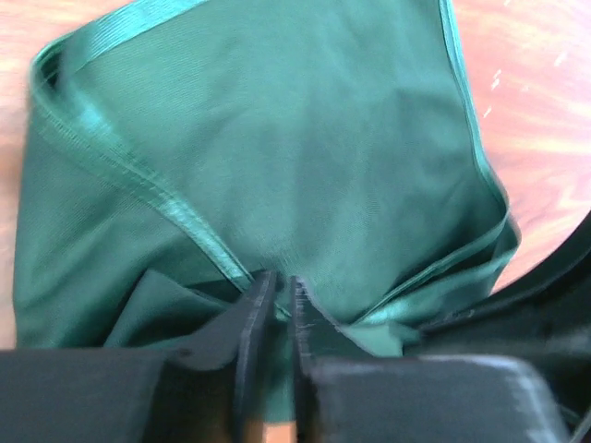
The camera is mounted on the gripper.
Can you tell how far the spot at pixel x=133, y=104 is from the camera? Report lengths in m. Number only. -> 0.113
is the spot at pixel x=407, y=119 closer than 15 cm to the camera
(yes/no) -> no
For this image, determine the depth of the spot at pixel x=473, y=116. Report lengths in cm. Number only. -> 21.5
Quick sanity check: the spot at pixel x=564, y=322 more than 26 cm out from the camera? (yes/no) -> no
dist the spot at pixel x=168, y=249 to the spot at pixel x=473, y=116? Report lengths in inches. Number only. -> 7.5
